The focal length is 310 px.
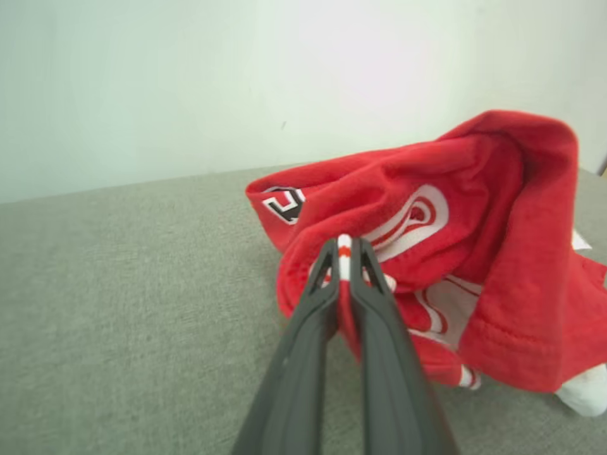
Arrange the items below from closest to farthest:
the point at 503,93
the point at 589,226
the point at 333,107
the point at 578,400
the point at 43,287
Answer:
1. the point at 578,400
2. the point at 43,287
3. the point at 589,226
4. the point at 333,107
5. the point at 503,93

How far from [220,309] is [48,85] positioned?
1.205 ft

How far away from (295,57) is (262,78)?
0.193 feet

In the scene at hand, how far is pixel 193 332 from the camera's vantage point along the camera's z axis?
0.588ft

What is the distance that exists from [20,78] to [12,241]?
0.230 metres

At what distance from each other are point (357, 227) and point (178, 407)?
4.55 inches

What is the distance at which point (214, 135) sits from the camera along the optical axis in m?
0.464

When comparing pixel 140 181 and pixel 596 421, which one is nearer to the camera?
pixel 596 421

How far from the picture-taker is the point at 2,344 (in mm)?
167

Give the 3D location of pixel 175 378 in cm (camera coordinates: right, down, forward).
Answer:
(-6.2, 7.3, 15.8)

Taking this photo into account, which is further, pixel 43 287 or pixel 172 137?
pixel 172 137

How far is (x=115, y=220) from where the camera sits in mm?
278

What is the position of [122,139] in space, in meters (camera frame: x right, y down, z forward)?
(-0.236, -0.115, 0.425)

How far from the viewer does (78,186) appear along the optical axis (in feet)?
1.417

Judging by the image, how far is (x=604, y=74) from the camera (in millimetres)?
648

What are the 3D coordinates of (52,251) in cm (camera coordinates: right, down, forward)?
(-17.8, 1.7, 23.5)

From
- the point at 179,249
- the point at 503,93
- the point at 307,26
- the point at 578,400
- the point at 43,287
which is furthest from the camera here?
the point at 503,93

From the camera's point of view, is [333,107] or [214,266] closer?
[214,266]

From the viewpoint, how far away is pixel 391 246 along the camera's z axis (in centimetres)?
12.6

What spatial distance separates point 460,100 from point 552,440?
0.612 meters

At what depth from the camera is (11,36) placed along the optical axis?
33.6cm

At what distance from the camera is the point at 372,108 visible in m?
0.535

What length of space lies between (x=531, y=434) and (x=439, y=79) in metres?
0.580
